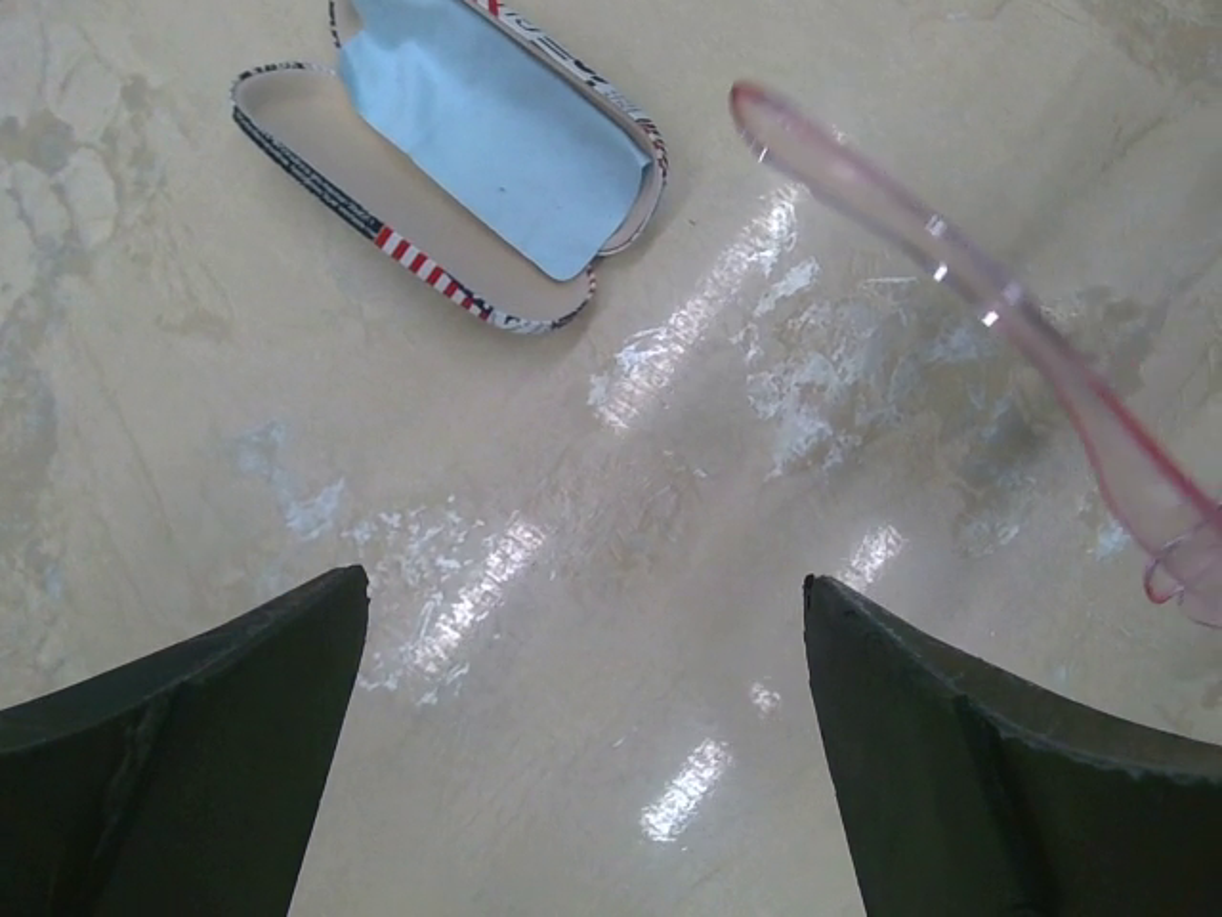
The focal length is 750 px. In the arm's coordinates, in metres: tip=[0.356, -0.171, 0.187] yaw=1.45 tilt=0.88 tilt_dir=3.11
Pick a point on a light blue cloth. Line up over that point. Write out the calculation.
Light blue cloth: pixel (493, 125)
Going straight down, the gripper lands at: (642, 534)
Gap right in the picture ≈ -0.059 m
Gap up in the picture ≈ 0.168 m
Picture right, in the arm's axes = (cos(yaw), sin(yaw)) = (cos(1.45), sin(1.45)) = (0.121, 0.993)
Picture up, in the arm's axes = (-sin(yaw), cos(yaw)) = (-0.993, 0.121)
Move = gap right · picture right + gap up · picture up = -0.059 · (0.121, 0.993) + 0.168 · (-0.993, 0.121) = (-0.174, -0.038) m
New position = tip + move = (0.356, -0.171) + (-0.174, -0.038) = (0.182, -0.209) m
Distance to move = √((-0.174)² + (-0.038)²) = 0.178 m
Already lined up (within 0.02 m)? 0.178 ≥ 0.02, so no
